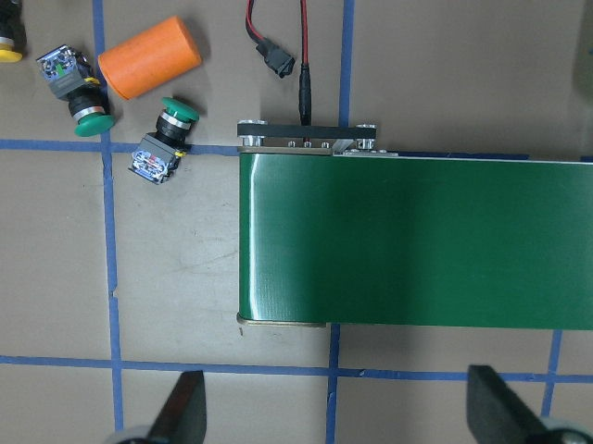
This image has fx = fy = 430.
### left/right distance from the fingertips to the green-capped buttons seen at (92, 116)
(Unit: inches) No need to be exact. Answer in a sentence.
Measured sideways from the fingers, the position of the green-capped buttons seen at (92, 116) is 8 inches left.

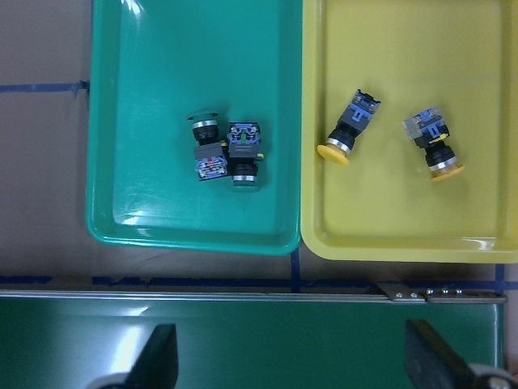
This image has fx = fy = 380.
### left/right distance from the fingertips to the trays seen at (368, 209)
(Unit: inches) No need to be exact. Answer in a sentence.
Measured sideways from the fingers, the position of the trays seen at (368, 209) is 4 inches right.

